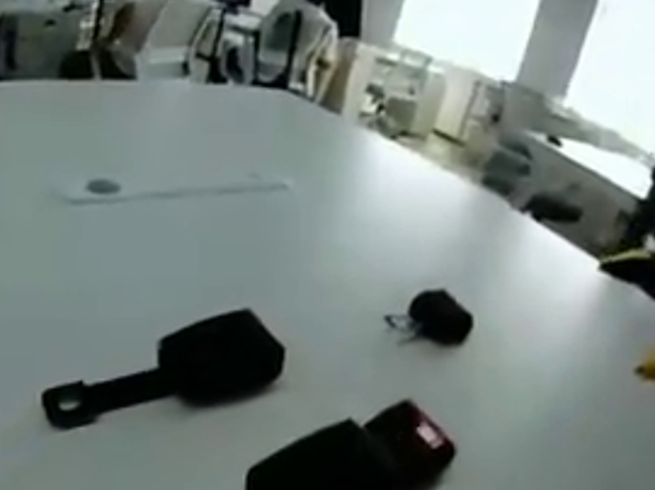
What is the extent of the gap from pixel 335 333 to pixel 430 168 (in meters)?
0.61

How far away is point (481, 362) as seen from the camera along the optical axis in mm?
422

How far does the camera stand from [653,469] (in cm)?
34.2

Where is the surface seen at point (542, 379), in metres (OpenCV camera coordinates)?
(0.194, 0.118, 0.422)

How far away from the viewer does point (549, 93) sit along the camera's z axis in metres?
4.04

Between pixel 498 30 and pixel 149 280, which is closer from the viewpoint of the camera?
pixel 149 280

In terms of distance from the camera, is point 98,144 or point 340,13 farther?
point 340,13

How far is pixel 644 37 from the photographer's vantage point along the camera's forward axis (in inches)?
132.93

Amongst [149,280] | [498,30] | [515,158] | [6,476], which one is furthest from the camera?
[498,30]

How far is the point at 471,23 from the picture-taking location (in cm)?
448.7

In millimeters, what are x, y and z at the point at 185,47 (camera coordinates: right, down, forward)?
(-773, -1115, 2645)

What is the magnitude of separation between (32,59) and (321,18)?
5.614ft

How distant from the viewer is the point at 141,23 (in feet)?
7.40

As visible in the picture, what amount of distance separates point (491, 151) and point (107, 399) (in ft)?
7.75

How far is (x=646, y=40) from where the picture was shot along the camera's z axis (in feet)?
11.06

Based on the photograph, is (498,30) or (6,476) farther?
(498,30)

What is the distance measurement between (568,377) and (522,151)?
6.537 ft

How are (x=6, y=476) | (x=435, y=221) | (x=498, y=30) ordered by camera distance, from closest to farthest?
(x=6, y=476), (x=435, y=221), (x=498, y=30)

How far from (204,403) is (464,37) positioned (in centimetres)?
495.5

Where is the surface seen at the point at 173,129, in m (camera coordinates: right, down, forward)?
(-0.238, -0.182, 0.763)

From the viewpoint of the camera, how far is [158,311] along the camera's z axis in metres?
0.37

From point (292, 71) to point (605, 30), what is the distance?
2.79 metres

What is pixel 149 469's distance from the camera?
0.24 meters
